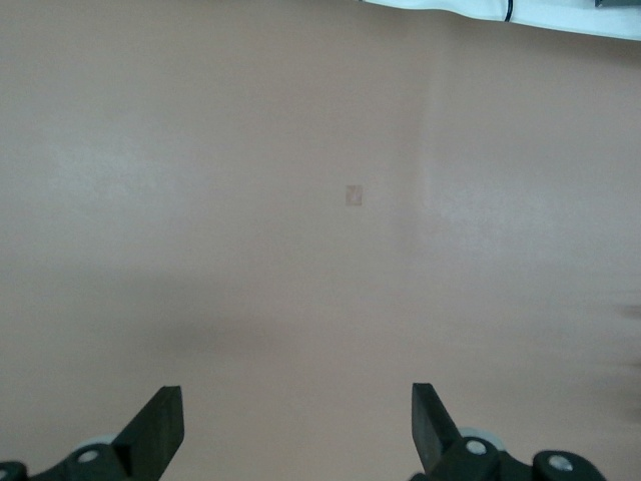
Tell me how far into the scene the surface at <125, 419> sits, measured from the camera. A rough figure will do. -> The depth is 57 centimeters.
Looking at this photo, what's the depth of the surface at <438, 69>? A rough figure will do. -> 56 centimeters from the camera.
How much distance separates the camera from the surface at <90, 204>? A rough figure will do. -> Somewhere near 56 centimeters.
